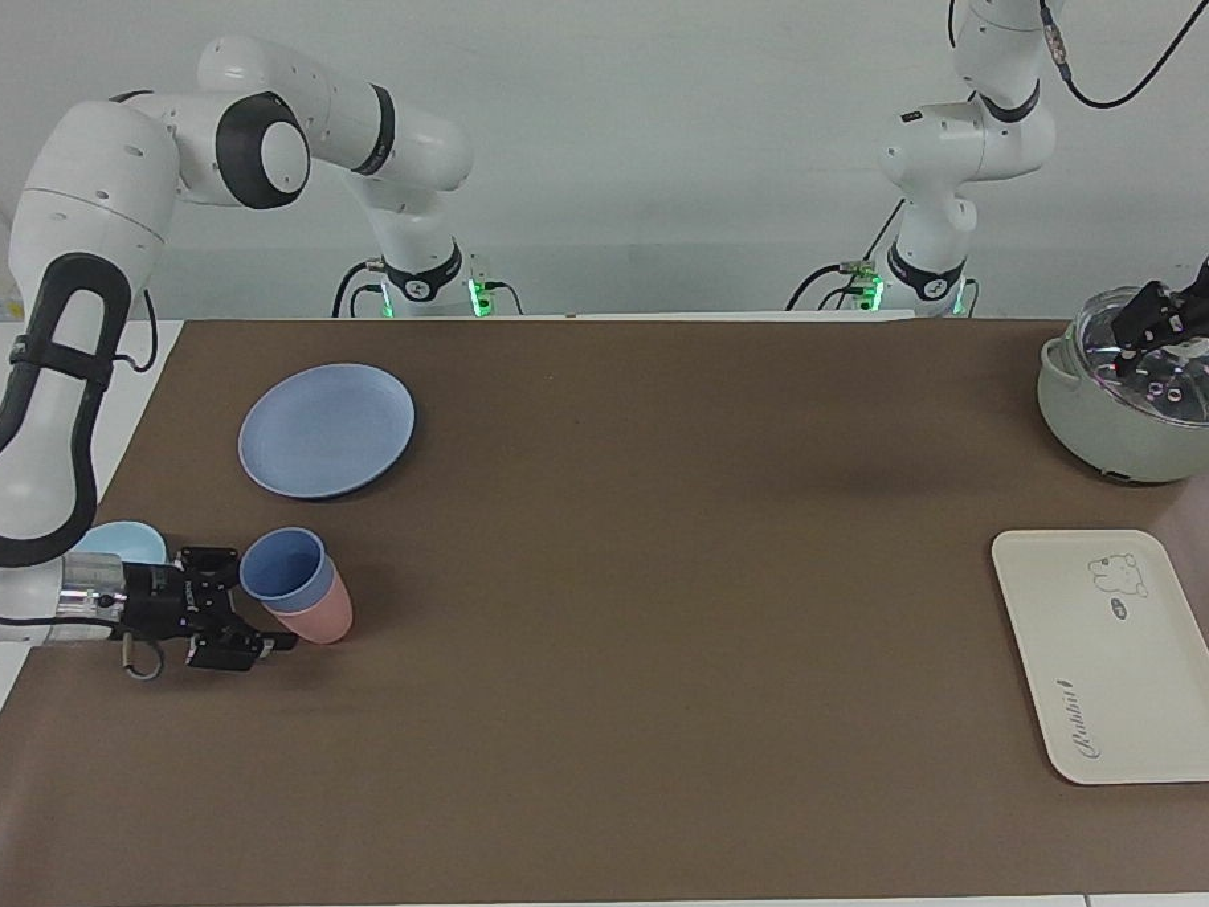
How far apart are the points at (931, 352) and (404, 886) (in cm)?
96.5
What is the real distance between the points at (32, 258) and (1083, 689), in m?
1.098
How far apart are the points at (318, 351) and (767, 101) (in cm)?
99.8
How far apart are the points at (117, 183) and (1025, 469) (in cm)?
105.7
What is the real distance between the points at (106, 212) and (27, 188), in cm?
6.6
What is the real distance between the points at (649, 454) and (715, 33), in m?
0.896
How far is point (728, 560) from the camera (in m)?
1.010
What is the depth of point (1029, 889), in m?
0.791
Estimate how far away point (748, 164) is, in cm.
174.0
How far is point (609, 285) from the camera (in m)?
1.989
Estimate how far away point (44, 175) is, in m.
0.700
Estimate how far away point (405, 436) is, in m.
1.093
